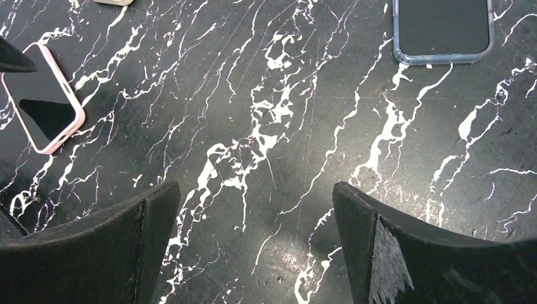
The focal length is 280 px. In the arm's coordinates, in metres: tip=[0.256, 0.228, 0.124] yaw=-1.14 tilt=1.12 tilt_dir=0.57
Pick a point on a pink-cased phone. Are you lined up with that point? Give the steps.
Pink-cased phone: at (41, 104)
Spot straight below the gripper: (292, 199)
Gap right in the picture ≈ -0.318 m
Gap up in the picture ≈ 0.127 m
Picture right, in the arm's axes = (cos(yaw), sin(yaw)) = (cos(-1.14), sin(-1.14)) = (0.418, -0.909)
Picture up, in the arm's axes = (-sin(yaw), cos(yaw)) = (0.909, 0.418)
Move = gap right × picture right + gap up × picture up = -0.318 × (0.418, -0.909) + 0.127 × (0.909, 0.418) = (-0.017, 0.342) m
Target = tip + move = (0.256, 0.228) + (-0.017, 0.342) = (0.239, 0.570) m
Distance to move = √((-0.017)² + 0.342²) = 0.342 m
Lined up (within 0.02 m)? 0.342 ≥ 0.02, so no
